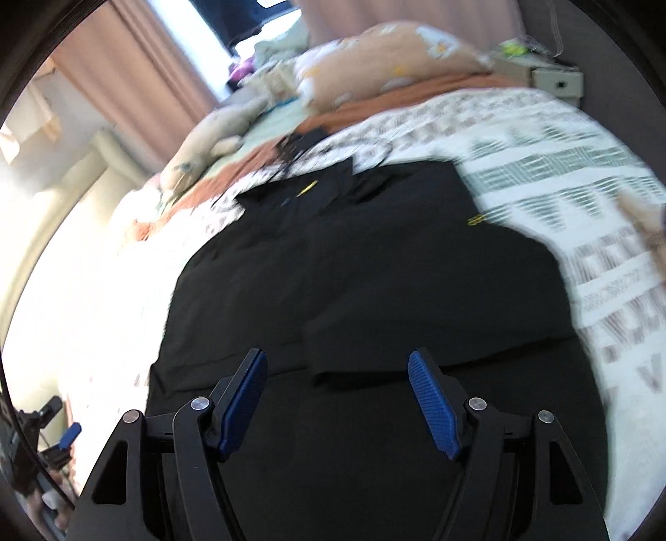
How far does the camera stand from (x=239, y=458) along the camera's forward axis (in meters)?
0.217

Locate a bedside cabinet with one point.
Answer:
[558, 81]

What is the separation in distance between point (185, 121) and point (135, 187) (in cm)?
53.8

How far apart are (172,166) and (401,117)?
94.4 centimetres

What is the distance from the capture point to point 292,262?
1.132ft

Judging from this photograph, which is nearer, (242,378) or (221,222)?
(242,378)

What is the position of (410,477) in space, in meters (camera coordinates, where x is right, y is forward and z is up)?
(0.059, 0.157, -0.153)

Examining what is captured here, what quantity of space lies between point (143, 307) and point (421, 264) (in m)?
0.652

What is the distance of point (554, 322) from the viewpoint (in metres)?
0.168

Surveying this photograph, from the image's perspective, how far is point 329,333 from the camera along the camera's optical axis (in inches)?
10.28

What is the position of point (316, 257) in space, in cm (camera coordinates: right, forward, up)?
(-2.5, 33.1, 3.7)

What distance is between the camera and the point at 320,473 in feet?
0.604

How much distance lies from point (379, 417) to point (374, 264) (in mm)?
162

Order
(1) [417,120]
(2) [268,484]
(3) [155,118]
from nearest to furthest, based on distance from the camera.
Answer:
(2) [268,484] → (1) [417,120] → (3) [155,118]

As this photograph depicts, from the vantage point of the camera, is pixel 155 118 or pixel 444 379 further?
pixel 155 118

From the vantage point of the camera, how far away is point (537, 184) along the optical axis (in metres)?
0.263

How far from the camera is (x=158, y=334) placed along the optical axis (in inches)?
17.10

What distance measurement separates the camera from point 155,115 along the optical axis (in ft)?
3.201
